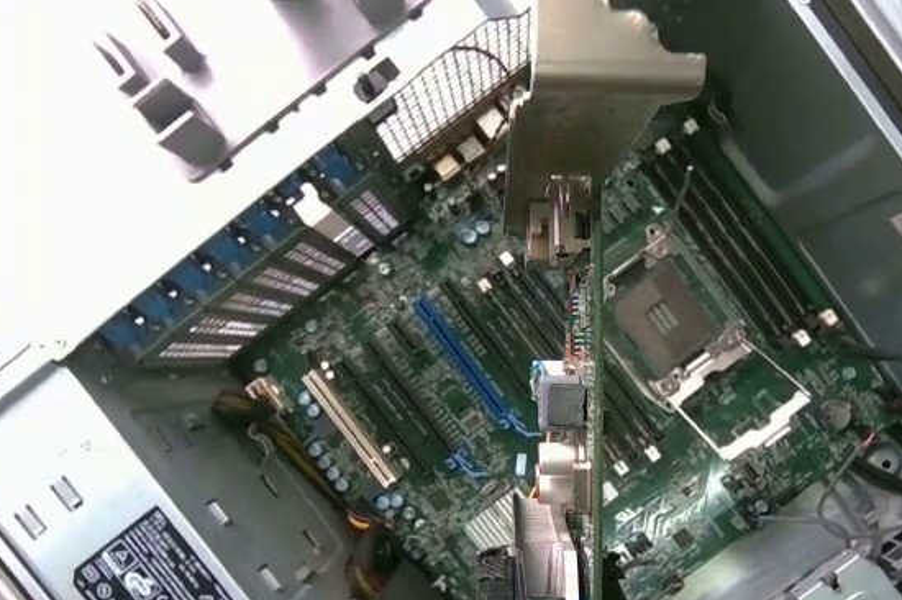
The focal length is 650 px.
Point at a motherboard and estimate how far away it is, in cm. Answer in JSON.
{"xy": [402, 376], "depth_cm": 40.7}
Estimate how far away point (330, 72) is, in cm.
41.6
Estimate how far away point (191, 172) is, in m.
0.419
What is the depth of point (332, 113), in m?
0.255
